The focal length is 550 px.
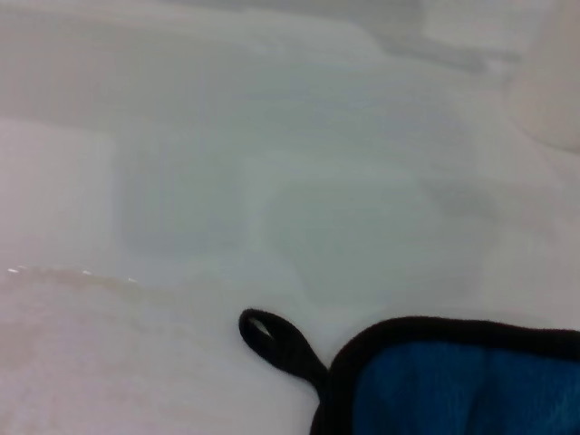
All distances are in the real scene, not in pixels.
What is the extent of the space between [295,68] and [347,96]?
28 millimetres

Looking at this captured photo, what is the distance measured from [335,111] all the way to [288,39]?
0.160 ft

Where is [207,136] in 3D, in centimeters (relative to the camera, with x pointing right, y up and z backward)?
(-3.7, 3.5, -23.2)

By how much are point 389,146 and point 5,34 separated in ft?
0.58

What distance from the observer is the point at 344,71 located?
265 millimetres

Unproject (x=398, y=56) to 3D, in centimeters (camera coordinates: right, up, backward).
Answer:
(5.1, 8.2, -27.7)

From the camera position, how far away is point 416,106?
26.0 centimetres

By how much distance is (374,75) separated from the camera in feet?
0.88

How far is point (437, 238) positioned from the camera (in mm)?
221

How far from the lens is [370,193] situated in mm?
228

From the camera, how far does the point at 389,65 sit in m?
0.27

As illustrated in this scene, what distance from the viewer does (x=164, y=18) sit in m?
0.27

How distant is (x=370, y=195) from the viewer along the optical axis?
0.747 feet

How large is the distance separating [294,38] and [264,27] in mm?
16

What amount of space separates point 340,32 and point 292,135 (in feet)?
0.25

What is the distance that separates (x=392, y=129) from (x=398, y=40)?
2.43 inches

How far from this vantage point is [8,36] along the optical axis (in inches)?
9.63

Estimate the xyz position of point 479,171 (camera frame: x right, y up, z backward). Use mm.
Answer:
(82, 21, -245)
